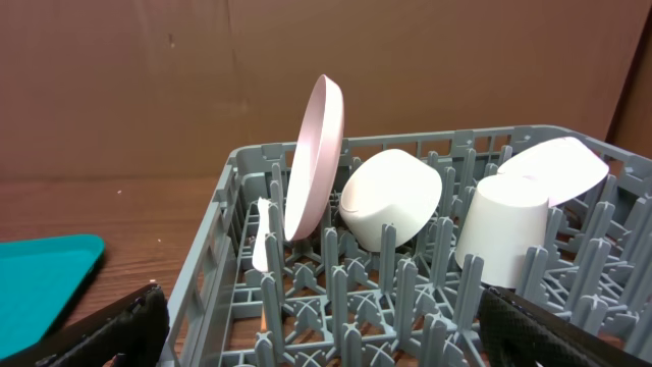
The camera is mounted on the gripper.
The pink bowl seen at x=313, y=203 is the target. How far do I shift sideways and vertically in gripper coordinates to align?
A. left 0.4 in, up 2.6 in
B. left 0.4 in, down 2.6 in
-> B
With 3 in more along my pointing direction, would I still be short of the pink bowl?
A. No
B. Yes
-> B
